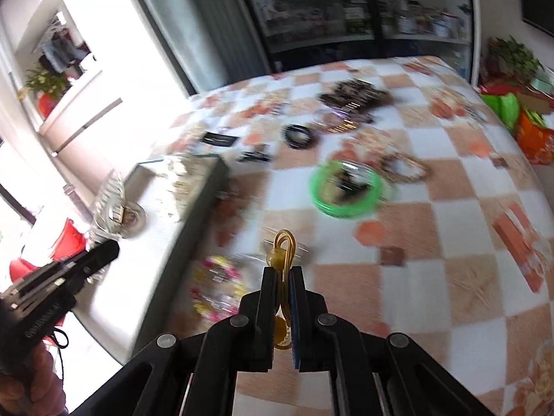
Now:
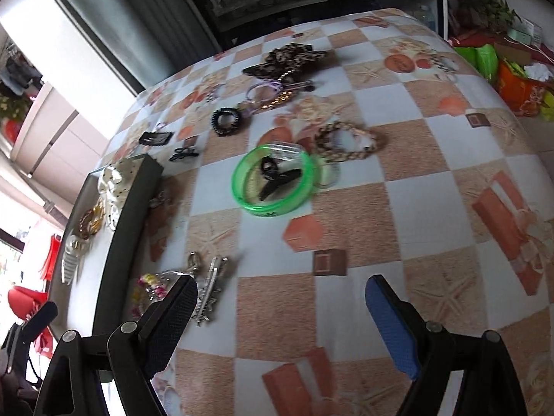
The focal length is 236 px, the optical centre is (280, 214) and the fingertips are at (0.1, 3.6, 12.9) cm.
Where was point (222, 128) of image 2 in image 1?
[295, 142]
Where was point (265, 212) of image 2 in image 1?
[340, 214]
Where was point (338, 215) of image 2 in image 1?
[397, 222]
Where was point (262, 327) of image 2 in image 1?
[335, 304]
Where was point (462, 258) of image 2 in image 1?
[485, 261]
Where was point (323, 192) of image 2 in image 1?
[384, 204]
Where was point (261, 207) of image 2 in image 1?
[336, 209]
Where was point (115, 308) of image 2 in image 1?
[171, 286]
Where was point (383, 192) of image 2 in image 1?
[429, 209]
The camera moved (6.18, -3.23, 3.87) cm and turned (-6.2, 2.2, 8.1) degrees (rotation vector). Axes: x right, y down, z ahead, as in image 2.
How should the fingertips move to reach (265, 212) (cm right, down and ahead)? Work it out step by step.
In image 1: (340, 214)
Lens distortion: small
With the camera's turn undone = (340, 214) rotated by (6.2, -2.2, -8.1) degrees = (328, 181)
Shift in x = 328 - 265 = 63 px
Pixels from centre = 328 - 280 = 48 px
Depth = (focal length × move right - pixels from centre × move ahead) / shift = (236 × 6.18 - 48 × 3.87) / 63 = (1458.48 - 185.76) / 63 = 1272.72 / 63 = 20.2 cm
Right of the camera = (x - centre x) × depth / focal length = (265 - 280) × 20.2 / 236 = -1.3 cm
Down from the camera = (y - centre y) × depth / focal length = (212 - 214) × 20.2 / 236 = -0.2 cm
Offset = (right, down, depth) - fingertips = (-1.3, -0.2, 20.2) - (0.1, 3.6, 12.9) = (-1.4, -3.8, 7.3) cm
Between the fingers? no
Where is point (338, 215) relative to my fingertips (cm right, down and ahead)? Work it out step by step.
In image 1: (397, 222)
Lens distortion: too large to triangulate
Estimated depth ≈ 18.0 cm
Right of the camera ≈ 4.6 cm
Down from the camera ≈ 0.0 cm
Offset = (right, down, depth) - fingertips = (4.6, 0.0, 18.0) - (0.1, 3.6, 12.9) = (4.5, -3.6, 5.1) cm
Between the fingers? no
